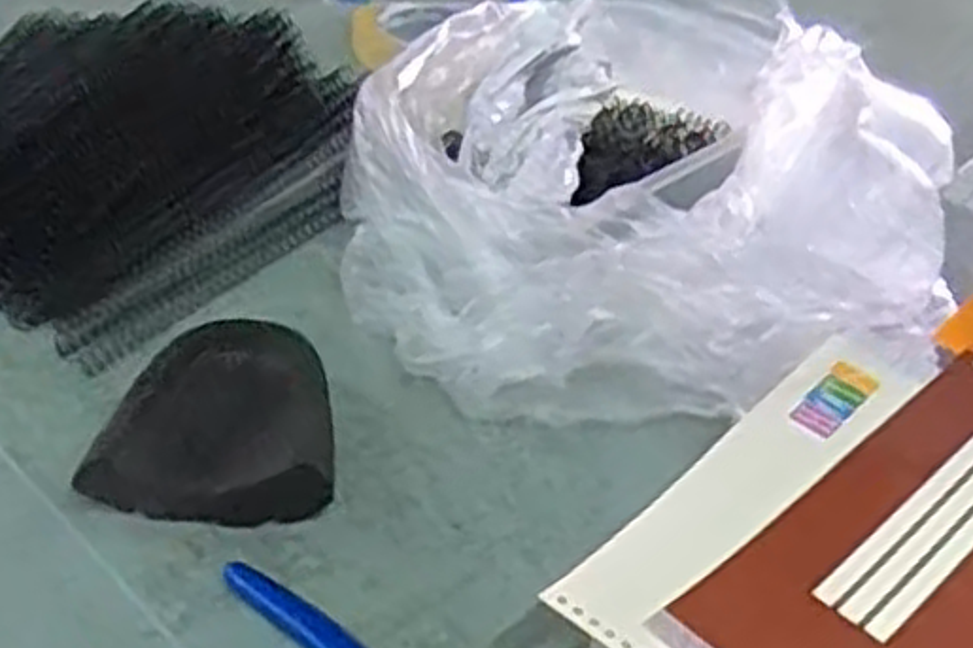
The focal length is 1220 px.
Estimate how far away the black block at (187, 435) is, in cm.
52.8
